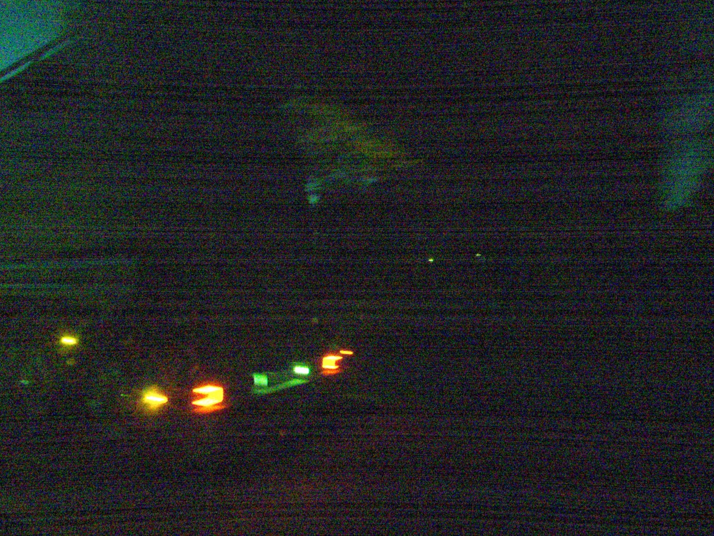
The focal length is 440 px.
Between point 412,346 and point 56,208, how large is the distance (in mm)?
7808

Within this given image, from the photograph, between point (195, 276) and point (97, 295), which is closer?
point (195, 276)

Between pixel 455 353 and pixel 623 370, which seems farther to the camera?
pixel 455 353

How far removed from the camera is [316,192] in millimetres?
4096

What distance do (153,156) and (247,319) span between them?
1490 mm

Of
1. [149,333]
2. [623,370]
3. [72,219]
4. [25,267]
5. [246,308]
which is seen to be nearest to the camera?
[246,308]

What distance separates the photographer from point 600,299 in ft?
38.8

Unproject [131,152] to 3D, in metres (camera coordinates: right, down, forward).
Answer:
(-1.77, -0.87, 3.42)

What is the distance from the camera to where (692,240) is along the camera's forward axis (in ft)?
48.1

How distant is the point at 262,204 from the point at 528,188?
570 inches

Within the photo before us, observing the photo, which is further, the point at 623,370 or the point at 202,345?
the point at 623,370

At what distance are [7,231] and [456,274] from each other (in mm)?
9172

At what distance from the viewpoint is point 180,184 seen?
359cm

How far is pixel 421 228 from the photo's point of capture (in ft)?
98.4

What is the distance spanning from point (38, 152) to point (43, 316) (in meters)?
1.61

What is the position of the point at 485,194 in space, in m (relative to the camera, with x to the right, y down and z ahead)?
(5.21, -2.84, 17.94)

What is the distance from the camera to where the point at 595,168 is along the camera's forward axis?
41.6 feet

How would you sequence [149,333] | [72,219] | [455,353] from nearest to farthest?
[149,333] < [72,219] < [455,353]

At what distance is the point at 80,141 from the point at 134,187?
2.32ft

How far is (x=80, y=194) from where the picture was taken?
3.85 m

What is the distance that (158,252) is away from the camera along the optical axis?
13.1ft

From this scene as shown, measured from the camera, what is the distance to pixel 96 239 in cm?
408

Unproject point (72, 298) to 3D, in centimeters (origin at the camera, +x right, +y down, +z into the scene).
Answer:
(-260, 27, 394)
